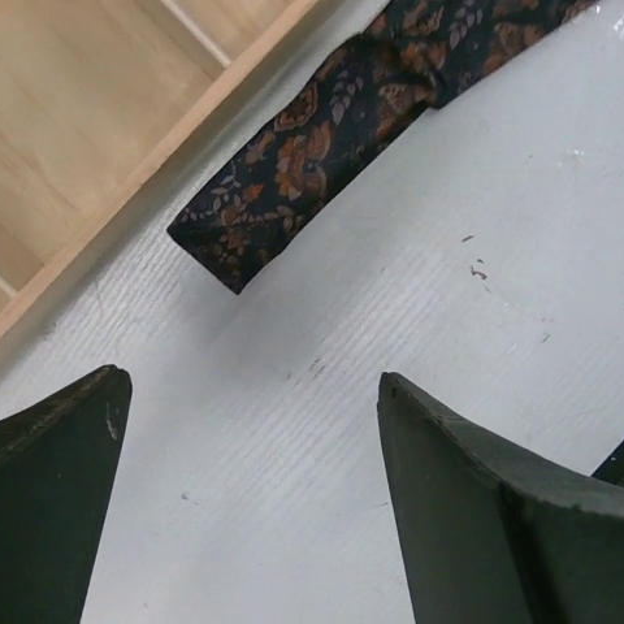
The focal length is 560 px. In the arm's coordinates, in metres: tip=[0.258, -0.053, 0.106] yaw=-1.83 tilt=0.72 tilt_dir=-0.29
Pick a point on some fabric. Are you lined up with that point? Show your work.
Fabric: at (436, 44)
Where the gripper would land if lowered straight down: (253, 319)
Offset right in the picture ≈ 0.073 m
Offset up in the picture ≈ 0.115 m
Picture right, in the arm's axes = (cos(yaw), sin(yaw)) = (cos(-1.83), sin(-1.83)) = (-0.256, -0.967)
Picture up, in the arm's axes = (-sin(yaw), cos(yaw)) = (0.967, -0.256)
Move = offset right × picture right + offset up × picture up = 0.073 × (-0.256, -0.967) + 0.115 × (0.967, -0.256) = (0.093, -0.100) m
Goal = tip + move = (0.258, -0.053) + (0.093, -0.100) = (0.351, -0.153) m
Distance to move = √(0.093² + (-0.100)²) = 0.137 m
Lined up (within 0.02 m)? 0.137 ≥ 0.02, so no
